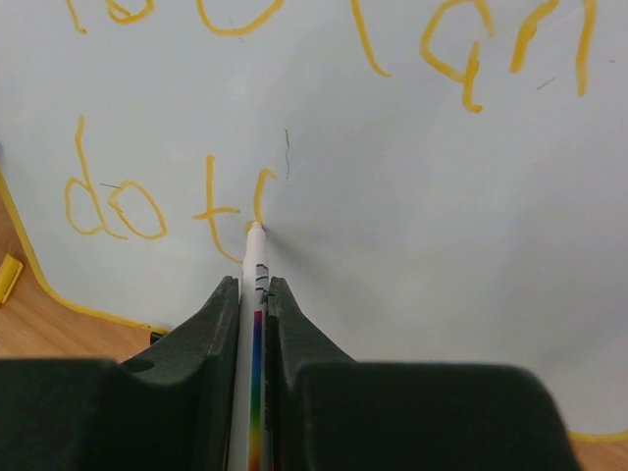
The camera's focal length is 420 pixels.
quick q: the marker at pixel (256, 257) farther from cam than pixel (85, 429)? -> Yes.
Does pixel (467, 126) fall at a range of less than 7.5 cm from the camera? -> No.
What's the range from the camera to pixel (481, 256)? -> About 18.9 cm.
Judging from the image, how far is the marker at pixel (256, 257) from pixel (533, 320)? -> About 13.6 cm.
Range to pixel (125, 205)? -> About 20.4 cm.
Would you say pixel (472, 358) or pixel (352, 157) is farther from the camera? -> Pixel (472, 358).
